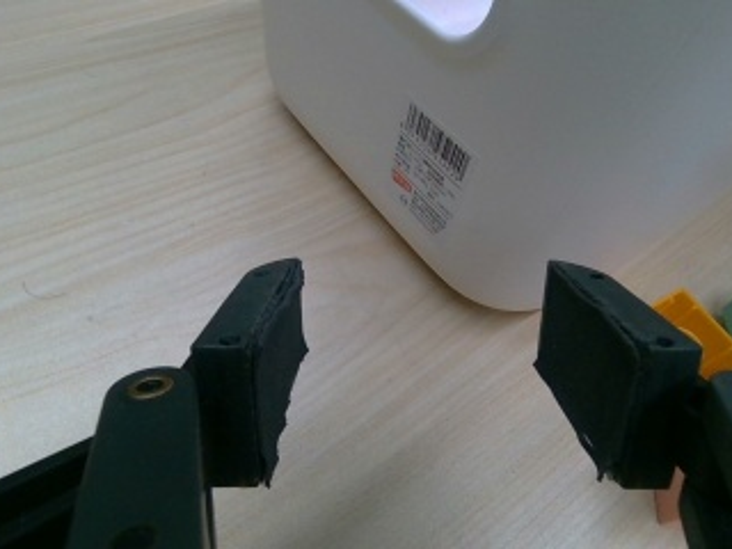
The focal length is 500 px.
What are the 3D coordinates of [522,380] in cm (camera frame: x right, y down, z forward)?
(5.2, 3.5, 16.3)

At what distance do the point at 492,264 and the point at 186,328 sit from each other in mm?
98

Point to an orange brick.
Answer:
(698,332)

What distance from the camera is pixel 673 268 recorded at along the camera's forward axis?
0.652 ft

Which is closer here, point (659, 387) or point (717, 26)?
point (659, 387)

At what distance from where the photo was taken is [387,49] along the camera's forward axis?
5.21 inches

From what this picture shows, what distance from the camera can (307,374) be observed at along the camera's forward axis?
156 mm

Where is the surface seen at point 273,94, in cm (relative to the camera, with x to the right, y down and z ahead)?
(-4.3, -8.3, 23.1)

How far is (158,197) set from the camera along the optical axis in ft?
0.621

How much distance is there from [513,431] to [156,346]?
11.4 centimetres

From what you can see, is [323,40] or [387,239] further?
[387,239]

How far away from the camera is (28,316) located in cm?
15.6

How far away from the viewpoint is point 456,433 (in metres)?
0.150

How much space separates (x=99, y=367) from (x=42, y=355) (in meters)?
0.017

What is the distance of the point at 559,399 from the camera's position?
9.3 cm

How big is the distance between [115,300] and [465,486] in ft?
0.405

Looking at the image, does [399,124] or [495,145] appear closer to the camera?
[495,145]

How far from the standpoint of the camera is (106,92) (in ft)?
0.719
